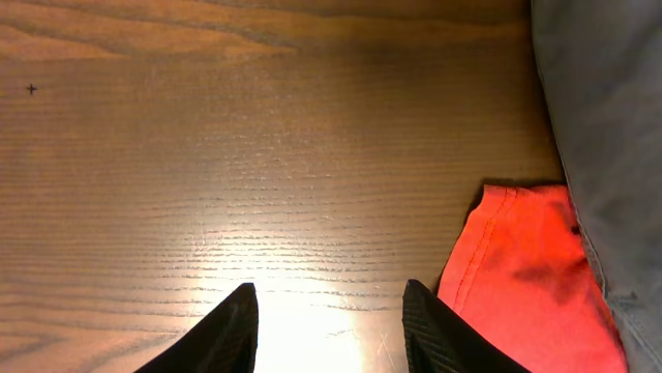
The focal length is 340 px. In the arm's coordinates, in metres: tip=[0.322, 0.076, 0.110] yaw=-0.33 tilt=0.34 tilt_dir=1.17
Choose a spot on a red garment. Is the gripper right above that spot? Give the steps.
Red garment: at (517, 270)
Where the gripper would land: (324, 222)
Gap right in the picture ≈ 0.122 m
Gap up in the picture ≈ -0.029 m
Picture right, in the arm's axes = (cos(yaw), sin(yaw)) = (cos(-0.33), sin(-0.33)) = (0.946, -0.324)
Picture up, in the arm's axes = (-sin(yaw), cos(yaw)) = (0.324, 0.946)
Move = gap right · picture right + gap up · picture up = 0.122 · (0.946, -0.324) + (-0.029) · (0.324, 0.946) = (0.106, -0.067) m
New position = tip + move = (0.322, 0.076) + (0.106, -0.067) = (0.428, 0.009) m
Distance to move = √(0.106² + (-0.067)²) = 0.125 m
Lined up (within 0.02 m)? 0.125 ≥ 0.02, so no
